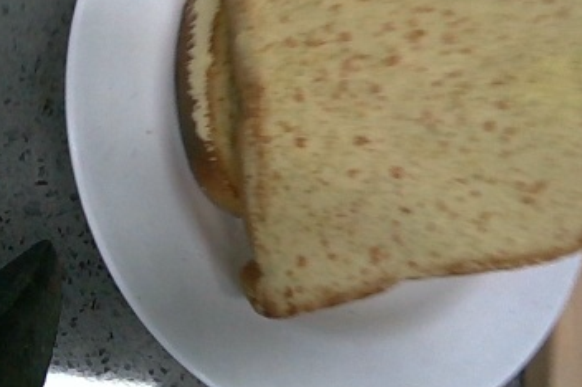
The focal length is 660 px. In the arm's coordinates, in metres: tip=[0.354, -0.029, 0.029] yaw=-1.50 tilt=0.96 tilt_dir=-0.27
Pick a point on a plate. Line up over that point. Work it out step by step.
Plate: at (395, 363)
Where the gripper would land: (170, 318)
Offset right in the picture ≈ 0.079 m
Offset up in the picture ≈ -0.008 m
Picture right, in the arm's axes = (cos(yaw), sin(yaw)) = (cos(-1.50), sin(-1.50)) = (0.071, -0.997)
Picture up, in the arm's axes = (-sin(yaw), cos(yaw)) = (0.997, 0.071)
Move = offset right * picture right + offset up * picture up = 0.079 * (0.071, -0.997) + (-0.008) * (0.997, 0.071) = (-0.002, -0.079) m
Goal = tip + move = (0.354, -0.029) + (-0.002, -0.079) = (0.352, -0.108) m
Distance to move = sqrt((-0.002)^2 + (-0.079)^2) = 0.079 m
Lined up before the move (within 0.02 m)? 0.079 >= 0.02, so no
